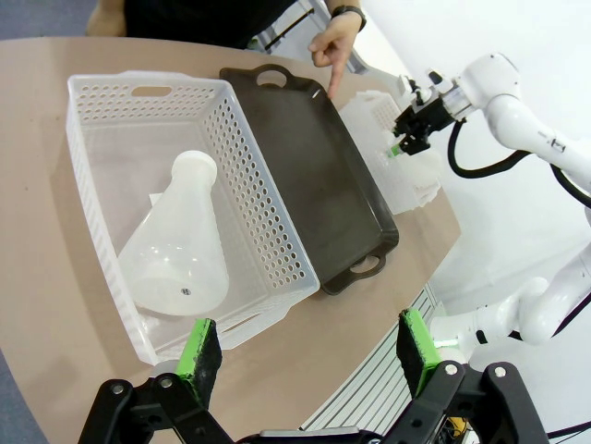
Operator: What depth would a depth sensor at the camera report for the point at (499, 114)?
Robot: 52.1 cm
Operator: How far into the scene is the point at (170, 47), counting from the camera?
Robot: 45.3 cm
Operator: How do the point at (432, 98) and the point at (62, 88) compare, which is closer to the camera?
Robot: The point at (62, 88)
